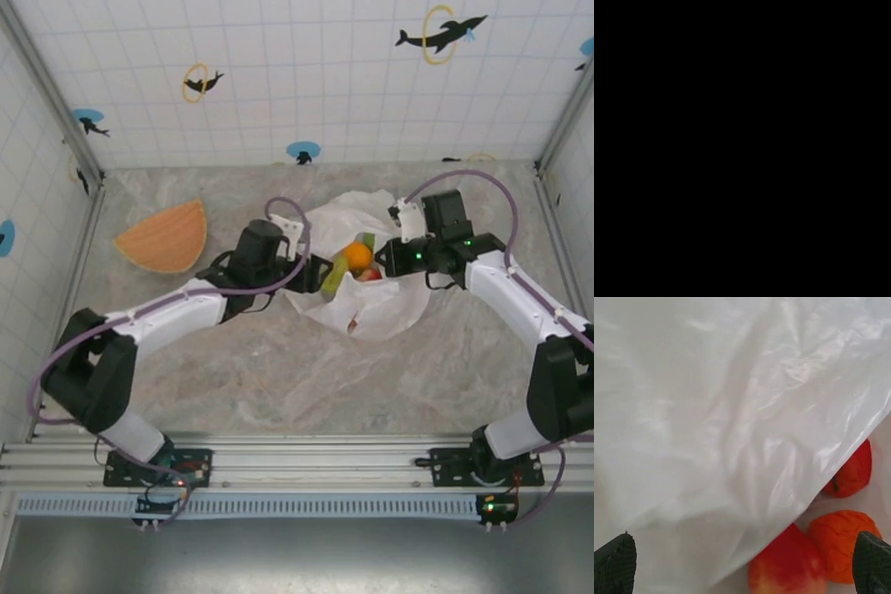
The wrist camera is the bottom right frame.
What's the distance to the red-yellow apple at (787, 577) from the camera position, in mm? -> 200 mm
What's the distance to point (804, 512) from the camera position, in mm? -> 283 mm
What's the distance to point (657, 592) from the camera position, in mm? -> 209 mm
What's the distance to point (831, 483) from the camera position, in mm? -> 279 mm
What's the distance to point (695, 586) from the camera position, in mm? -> 220 mm
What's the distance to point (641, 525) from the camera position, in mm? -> 222 mm
